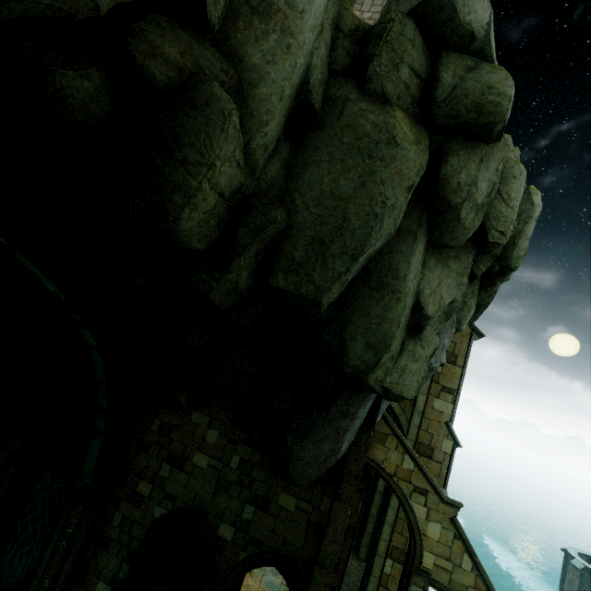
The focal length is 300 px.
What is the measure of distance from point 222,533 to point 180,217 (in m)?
10.2

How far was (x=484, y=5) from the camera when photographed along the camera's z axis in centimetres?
743

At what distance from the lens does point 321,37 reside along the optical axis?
21.9 feet

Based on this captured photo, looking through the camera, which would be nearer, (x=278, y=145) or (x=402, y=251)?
(x=278, y=145)

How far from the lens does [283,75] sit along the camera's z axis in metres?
5.84

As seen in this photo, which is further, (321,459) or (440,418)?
(440,418)

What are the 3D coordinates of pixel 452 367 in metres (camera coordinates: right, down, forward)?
(9.12, 4.14, 17.11)

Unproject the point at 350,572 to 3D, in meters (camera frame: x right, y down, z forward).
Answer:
(3.23, 16.30, 17.36)

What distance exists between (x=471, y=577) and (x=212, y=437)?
11.5 m

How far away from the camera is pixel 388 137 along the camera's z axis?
6.85 m

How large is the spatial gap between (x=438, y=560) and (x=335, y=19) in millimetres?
18429

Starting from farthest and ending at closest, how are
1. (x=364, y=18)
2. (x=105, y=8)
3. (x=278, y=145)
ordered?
(x=364, y=18)
(x=278, y=145)
(x=105, y=8)

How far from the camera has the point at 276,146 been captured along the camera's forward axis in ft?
22.2

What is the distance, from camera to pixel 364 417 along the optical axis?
955cm

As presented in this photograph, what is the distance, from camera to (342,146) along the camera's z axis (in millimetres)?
7043

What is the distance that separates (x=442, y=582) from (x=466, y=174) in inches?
587

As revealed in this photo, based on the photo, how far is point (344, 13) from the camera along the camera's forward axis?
7.36 metres

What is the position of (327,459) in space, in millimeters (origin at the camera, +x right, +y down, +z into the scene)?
(960, 4940, 8906)

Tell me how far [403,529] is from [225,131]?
64.9 ft

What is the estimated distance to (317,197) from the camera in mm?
7090

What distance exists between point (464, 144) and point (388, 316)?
15.9 feet

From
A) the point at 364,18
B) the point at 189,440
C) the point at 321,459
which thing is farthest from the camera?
the point at 364,18

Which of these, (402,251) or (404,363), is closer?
(402,251)
